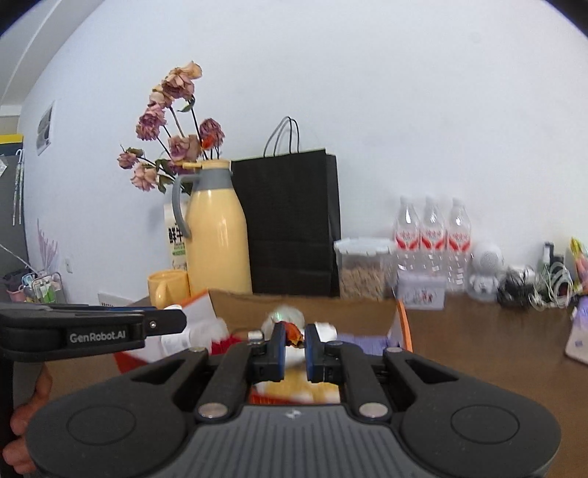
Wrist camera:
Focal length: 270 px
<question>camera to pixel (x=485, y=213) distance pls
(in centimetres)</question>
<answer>About 53 cm</answer>
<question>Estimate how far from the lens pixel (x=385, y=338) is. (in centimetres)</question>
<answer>About 38 cm</answer>
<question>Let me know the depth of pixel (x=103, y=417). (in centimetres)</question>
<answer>About 4 cm</answer>
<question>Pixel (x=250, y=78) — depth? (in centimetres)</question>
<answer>About 64 cm</answer>
